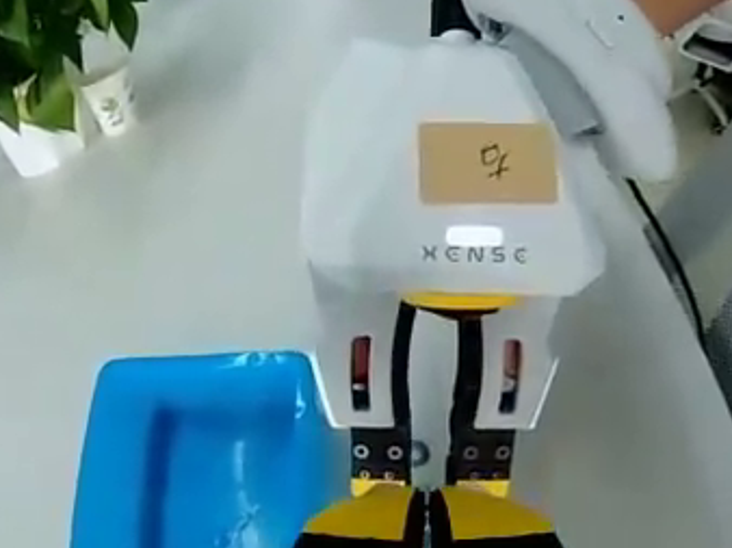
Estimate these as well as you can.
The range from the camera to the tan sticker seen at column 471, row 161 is 8 cm.
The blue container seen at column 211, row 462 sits 22 cm from the camera.
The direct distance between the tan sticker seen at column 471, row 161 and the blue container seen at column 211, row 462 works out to 22 cm.
